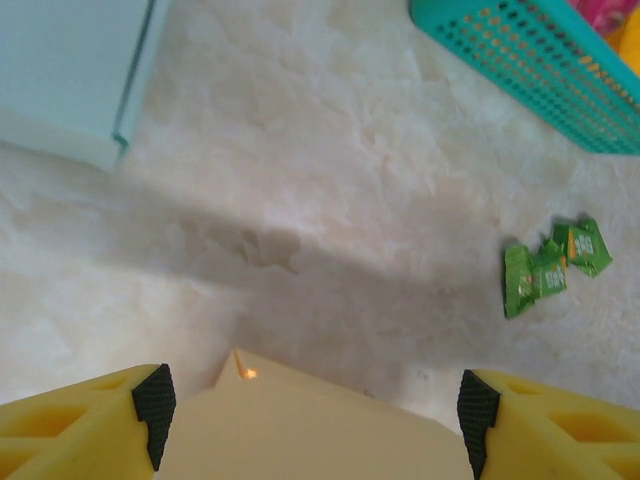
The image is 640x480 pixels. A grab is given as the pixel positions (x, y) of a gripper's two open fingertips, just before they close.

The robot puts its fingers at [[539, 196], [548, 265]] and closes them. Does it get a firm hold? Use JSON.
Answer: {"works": false, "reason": "finger_hits_object"}

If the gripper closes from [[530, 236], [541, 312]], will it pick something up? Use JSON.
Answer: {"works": true}

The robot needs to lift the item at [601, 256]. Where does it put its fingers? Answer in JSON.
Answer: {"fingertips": [[542, 231], [550, 297]]}

